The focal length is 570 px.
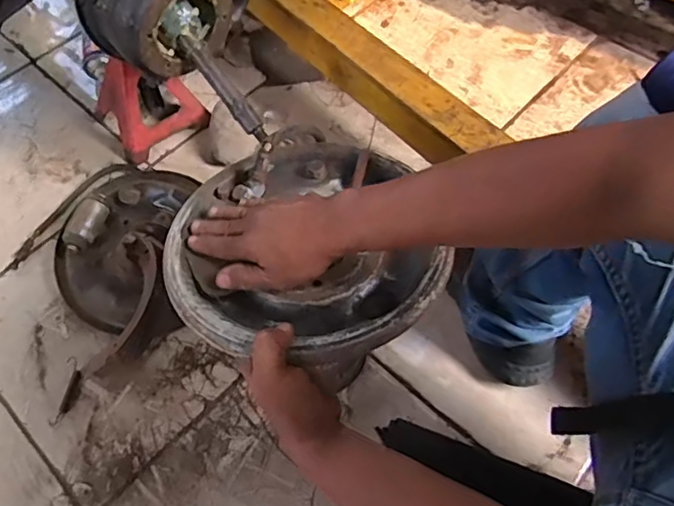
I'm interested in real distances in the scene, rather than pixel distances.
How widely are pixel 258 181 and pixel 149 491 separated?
0.432 m

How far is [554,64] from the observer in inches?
44.31

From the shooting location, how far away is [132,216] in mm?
867

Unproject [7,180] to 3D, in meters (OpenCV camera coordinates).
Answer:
(-0.586, -0.130, 0.970)

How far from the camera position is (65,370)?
0.788m

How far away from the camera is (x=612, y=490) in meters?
0.453

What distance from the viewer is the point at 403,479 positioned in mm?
404

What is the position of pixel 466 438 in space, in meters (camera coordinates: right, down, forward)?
(0.167, 0.241, 0.754)

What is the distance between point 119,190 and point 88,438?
38.6 cm

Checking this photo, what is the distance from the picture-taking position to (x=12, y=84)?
109.6 centimetres

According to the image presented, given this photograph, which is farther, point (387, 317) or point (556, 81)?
point (556, 81)

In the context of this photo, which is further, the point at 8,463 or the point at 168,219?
the point at 168,219

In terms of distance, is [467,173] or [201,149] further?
[201,149]

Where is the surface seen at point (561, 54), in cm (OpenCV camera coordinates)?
(43.2, -38.4, 113.4)

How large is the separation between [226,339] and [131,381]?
38.6cm

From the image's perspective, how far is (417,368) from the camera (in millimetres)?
807

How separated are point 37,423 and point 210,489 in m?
0.264

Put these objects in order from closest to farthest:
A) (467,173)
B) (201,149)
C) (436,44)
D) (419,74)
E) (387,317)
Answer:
(467,173) < (387,317) < (419,74) < (201,149) < (436,44)

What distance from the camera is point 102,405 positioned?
2.525 feet

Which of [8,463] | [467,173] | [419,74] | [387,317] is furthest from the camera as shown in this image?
[419,74]

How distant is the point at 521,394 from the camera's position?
0.777 meters

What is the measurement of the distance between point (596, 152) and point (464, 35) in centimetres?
89.3

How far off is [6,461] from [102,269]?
0.291 m
